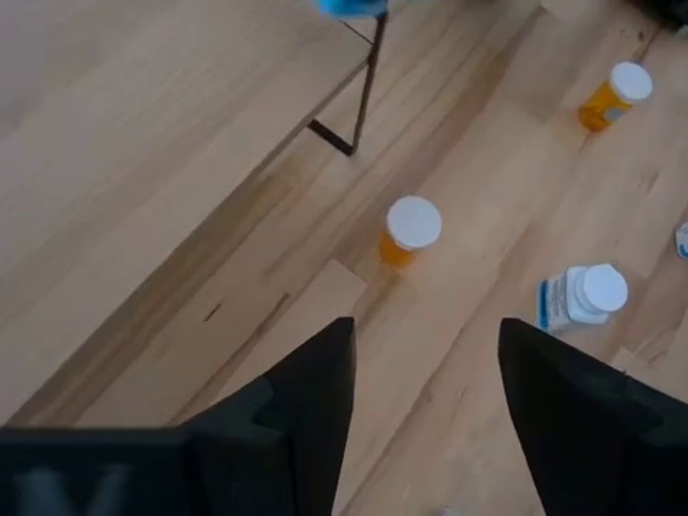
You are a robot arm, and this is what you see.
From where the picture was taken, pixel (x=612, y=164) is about 48.9 centimeters away.
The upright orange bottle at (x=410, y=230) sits 37.2 centimeters from the camera.
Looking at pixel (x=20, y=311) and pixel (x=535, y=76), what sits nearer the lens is pixel (x=20, y=311).
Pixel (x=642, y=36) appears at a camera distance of 55.0 centimeters.
